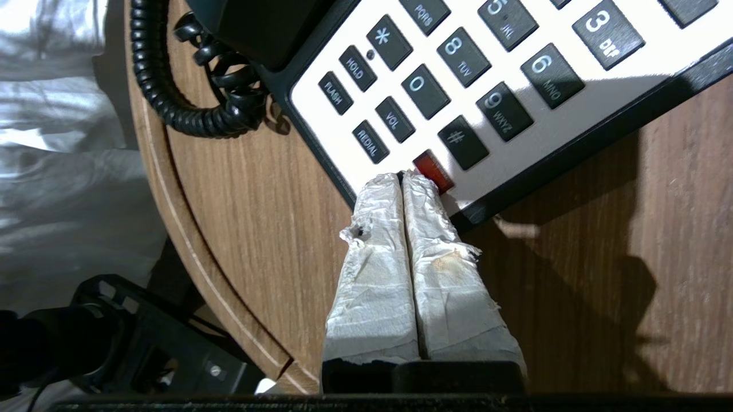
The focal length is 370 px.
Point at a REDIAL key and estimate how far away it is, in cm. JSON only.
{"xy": [371, 141], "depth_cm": 13.7}
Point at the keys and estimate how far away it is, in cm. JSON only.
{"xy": [436, 86], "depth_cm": 12.0}
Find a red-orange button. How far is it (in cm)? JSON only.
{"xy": [434, 169], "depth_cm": 12.8}
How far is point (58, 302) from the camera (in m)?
0.50
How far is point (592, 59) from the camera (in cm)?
9.8
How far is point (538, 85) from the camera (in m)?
0.11
